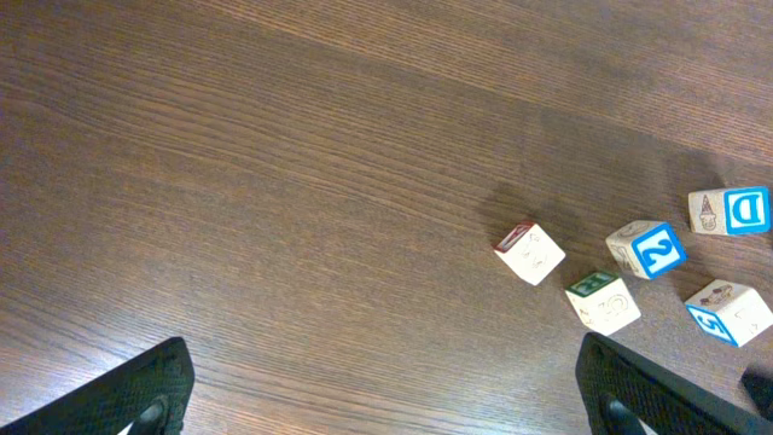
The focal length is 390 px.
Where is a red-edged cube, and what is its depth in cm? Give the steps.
Location: (529, 253)
Edge pixels: (511, 270), (547, 234)
Span in the image = √((547 − 511)² + (270 − 234)²) = 51 px
Actual span ≈ 3.4 cm
Depth = focal length × actual span ÷ span in the image = 390 × 3.4 ÷ 51 = 26.0 cm
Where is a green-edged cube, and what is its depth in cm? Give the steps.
Location: (603, 301)
Edge pixels: (588, 275), (617, 331)
Span in the image = √((617 − 588)² + (331 − 275)²) = 63 px
Actual span ≈ 4.2 cm
Depth = focal length × actual span ÷ span in the image = 390 × 4.2 ÷ 63 = 26.0 cm
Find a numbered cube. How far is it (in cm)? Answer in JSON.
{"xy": [647, 249], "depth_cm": 26.3}
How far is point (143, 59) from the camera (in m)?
0.288
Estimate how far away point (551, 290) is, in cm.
29.5
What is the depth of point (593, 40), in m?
0.290
